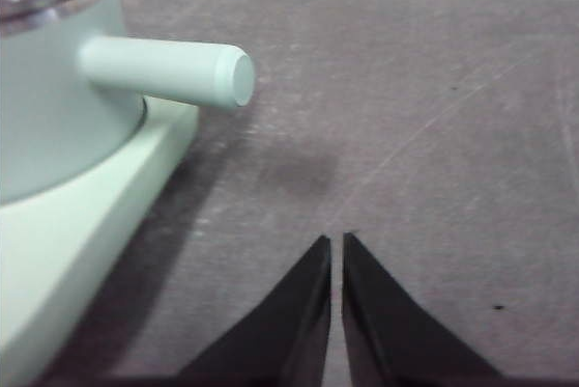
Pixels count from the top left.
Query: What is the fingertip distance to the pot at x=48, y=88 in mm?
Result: About 178mm
